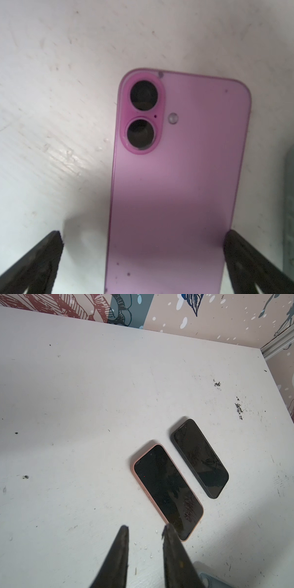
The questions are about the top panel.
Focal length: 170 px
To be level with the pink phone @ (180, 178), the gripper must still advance 16mm.
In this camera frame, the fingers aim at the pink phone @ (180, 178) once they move up.
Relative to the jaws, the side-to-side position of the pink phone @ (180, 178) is 23mm to the right.
